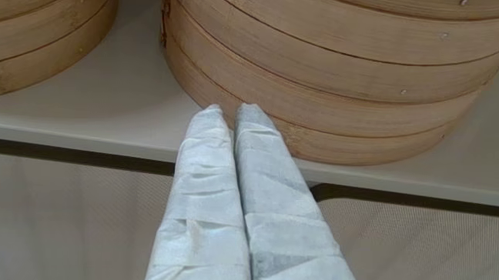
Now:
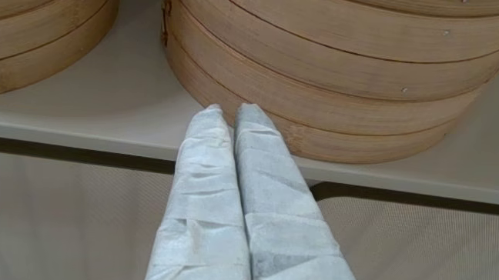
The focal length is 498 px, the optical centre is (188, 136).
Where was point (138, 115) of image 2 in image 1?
[137, 117]
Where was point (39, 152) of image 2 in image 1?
[38, 154]
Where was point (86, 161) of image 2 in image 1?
[85, 163]
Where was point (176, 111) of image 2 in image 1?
[175, 112]
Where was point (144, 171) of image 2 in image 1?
[143, 172]
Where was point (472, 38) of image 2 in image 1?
[470, 41]
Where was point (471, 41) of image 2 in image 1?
[470, 44]
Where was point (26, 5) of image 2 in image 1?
[25, 7]
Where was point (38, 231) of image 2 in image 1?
[37, 233]
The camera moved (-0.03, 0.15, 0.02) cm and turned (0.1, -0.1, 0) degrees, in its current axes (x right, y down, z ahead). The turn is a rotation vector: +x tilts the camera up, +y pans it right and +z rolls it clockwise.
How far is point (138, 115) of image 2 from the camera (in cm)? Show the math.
In image 1: (137, 117)
Lens distortion: small
With the camera's turn undone = (137, 117) rotated by (-0.1, 0.1, 0) degrees = (138, 118)
Parallax in y = 118 − 115 = 3 px, too small to triangulate
Depth by eye ≈ 34.5 cm
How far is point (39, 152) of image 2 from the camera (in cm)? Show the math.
In image 1: (38, 154)
Lens distortion: small
With the camera's turn undone = (38, 154) rotated by (-0.1, 0.1, 0) degrees = (39, 155)
Parallax in y = 155 − 152 = 3 px, too small to triangulate
Depth by eye ≈ 33.9 cm
